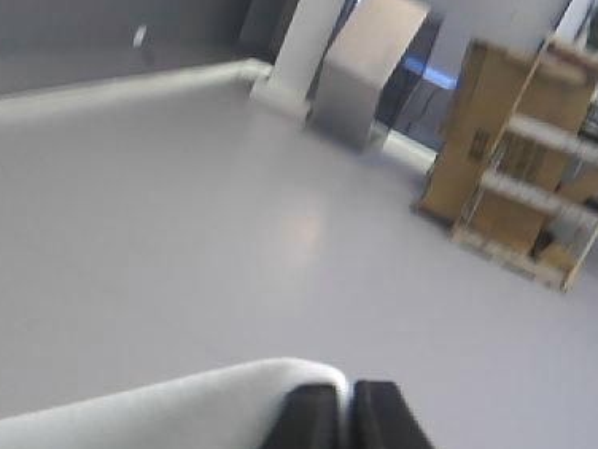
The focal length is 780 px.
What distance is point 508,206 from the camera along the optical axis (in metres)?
4.962

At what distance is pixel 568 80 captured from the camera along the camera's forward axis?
15.170ft

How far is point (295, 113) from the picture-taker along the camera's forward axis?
5777 millimetres

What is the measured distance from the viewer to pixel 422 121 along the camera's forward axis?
20.844 feet

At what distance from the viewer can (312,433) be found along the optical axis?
0.099 meters

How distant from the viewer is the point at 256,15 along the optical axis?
21.626ft
